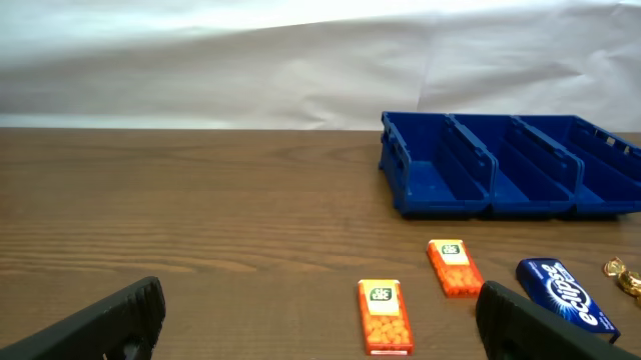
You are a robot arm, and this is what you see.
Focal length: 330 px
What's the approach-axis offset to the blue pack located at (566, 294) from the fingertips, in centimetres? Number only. 14.5
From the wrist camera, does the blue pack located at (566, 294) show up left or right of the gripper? right
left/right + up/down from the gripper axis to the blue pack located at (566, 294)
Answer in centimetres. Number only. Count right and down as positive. [20.7, 13.5]
